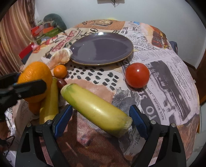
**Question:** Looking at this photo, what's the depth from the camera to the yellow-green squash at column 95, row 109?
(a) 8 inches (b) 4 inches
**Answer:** b

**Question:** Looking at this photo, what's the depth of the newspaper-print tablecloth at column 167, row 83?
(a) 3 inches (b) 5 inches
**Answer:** b

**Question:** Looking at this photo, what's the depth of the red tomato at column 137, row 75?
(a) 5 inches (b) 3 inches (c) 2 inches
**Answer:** a

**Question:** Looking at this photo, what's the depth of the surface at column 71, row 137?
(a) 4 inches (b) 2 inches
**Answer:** a

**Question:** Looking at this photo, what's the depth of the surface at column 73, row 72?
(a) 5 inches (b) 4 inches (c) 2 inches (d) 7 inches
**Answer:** d

